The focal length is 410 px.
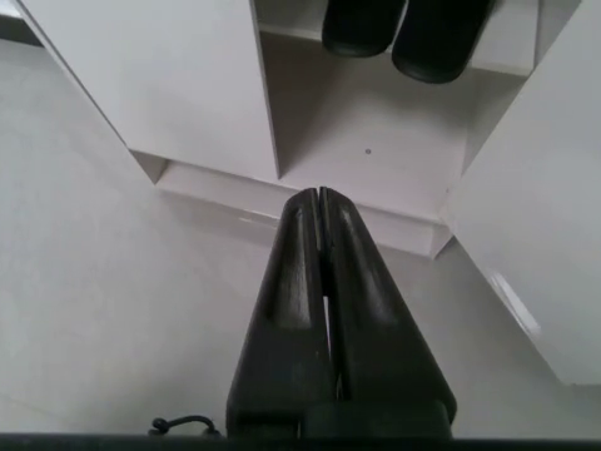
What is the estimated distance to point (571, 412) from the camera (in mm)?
689

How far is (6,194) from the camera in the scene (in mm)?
926

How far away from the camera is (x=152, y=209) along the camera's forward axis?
0.87m

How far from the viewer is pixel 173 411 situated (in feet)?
2.37

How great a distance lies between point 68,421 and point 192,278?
330 mm

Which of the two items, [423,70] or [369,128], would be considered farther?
[369,128]

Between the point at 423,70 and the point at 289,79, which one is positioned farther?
the point at 289,79

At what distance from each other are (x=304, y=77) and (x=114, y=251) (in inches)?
20.71

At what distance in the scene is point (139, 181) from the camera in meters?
0.91

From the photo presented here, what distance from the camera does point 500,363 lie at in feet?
2.36

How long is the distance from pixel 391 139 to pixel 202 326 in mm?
489

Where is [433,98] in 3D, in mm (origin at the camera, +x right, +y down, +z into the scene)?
(239, -230, 742)

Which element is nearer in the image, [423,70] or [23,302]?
[423,70]

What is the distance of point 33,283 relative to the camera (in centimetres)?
82.6

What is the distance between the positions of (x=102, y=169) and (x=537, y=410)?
0.99m

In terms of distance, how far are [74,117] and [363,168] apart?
0.75m

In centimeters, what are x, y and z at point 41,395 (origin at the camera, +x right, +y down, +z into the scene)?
(-48.0, 31.5, 74.2)

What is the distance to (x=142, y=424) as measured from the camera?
2.354 feet

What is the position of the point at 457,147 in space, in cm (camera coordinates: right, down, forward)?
(27.0, -13.5, 71.2)

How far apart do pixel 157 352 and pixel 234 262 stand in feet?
0.73

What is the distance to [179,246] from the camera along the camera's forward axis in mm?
839
